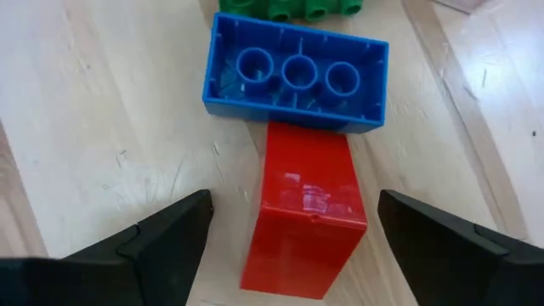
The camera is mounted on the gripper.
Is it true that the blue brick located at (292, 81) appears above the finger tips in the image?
Yes.
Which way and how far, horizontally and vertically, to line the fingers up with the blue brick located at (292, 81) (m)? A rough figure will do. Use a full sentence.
The end effector points straight at the blue brick located at (292, 81) after shifting 0.00 metres left and 0.05 metres up.
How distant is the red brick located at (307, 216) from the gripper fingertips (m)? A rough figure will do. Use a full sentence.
Measured at the fingertips, my distance to the red brick located at (307, 216) is 0.03 metres.
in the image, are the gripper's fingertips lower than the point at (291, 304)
No.
